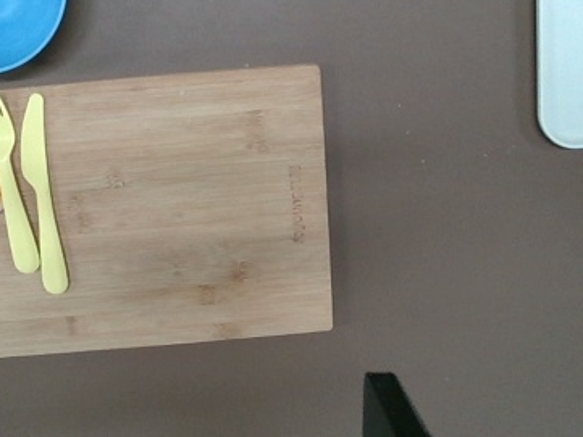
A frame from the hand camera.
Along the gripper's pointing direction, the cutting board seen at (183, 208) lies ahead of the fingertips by 37.3 cm.
